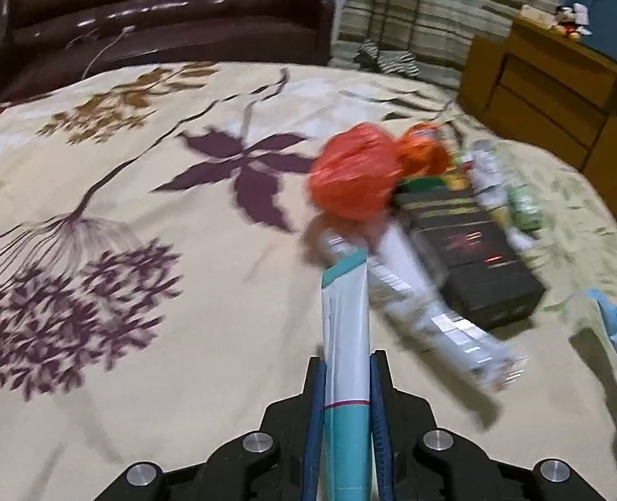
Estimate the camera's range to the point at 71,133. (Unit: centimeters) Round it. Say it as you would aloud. Twenty-nine centimetres
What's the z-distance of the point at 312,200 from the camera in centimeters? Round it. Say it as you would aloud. Nineteen centimetres
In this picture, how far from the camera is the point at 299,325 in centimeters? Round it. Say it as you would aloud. Seventeen centimetres
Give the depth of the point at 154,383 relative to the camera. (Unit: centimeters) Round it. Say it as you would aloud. Fourteen centimetres
